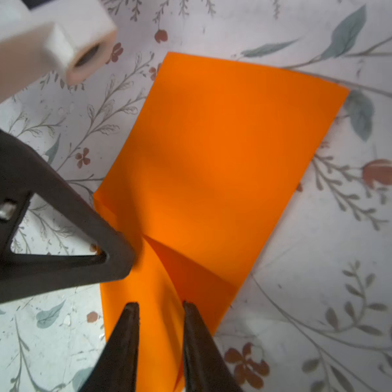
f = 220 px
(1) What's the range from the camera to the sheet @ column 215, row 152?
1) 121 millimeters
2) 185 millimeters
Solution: 1)
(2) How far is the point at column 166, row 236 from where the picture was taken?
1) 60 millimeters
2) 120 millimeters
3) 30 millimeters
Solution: 2)
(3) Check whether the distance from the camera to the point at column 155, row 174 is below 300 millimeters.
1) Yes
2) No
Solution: 1)
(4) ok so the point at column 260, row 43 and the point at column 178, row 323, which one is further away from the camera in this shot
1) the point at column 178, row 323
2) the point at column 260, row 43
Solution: 2)
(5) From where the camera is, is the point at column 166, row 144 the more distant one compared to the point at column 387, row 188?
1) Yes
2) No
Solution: 1)
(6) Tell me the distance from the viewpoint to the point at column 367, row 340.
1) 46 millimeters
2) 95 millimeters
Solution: 2)
